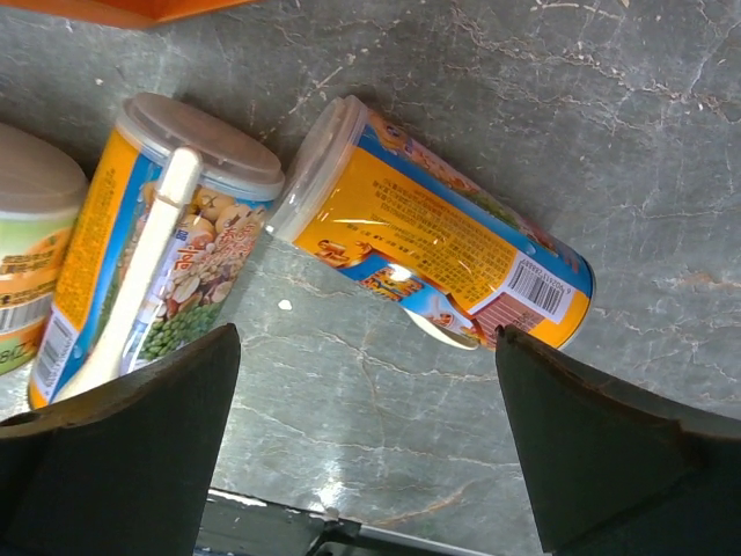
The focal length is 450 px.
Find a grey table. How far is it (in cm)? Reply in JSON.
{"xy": [382, 383], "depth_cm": 28.7}
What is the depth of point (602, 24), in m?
0.211
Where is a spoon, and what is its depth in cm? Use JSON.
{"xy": [140, 269], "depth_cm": 16.0}
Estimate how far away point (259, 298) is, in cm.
24.9
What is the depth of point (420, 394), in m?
0.295
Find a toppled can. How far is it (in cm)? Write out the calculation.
Location: (440, 248)
Opposite edges: (396, 300), (474, 184)
Size in pixels = √((474 − 396)² + (300 − 184)²) = 140 px
Physical size ≈ 6.0 cm
Depth = focal length × physical size ÷ size in pixels = 450 × 6.0 ÷ 140 = 19.3 cm
